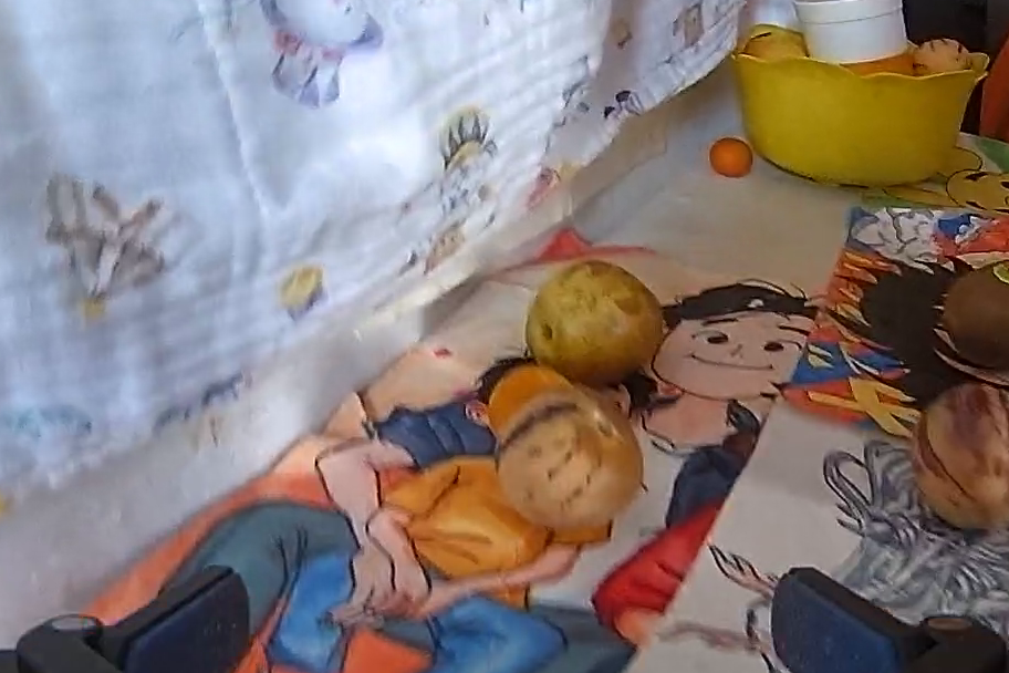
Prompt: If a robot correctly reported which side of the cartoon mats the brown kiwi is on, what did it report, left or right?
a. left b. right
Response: b.

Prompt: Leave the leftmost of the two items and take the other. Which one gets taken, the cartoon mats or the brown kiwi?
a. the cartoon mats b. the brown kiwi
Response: b.

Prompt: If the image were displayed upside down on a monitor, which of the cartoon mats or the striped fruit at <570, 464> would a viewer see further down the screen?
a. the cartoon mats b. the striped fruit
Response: b.

